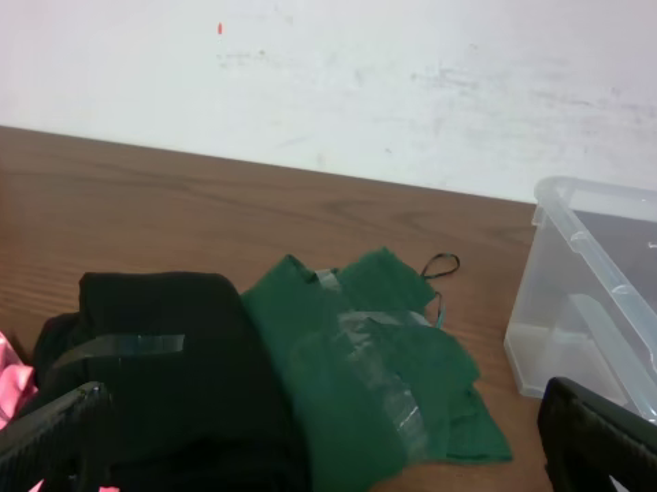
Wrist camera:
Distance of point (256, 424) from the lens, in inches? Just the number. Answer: 8.5
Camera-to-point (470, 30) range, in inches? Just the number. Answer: 19.8
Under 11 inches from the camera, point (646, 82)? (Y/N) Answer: N.
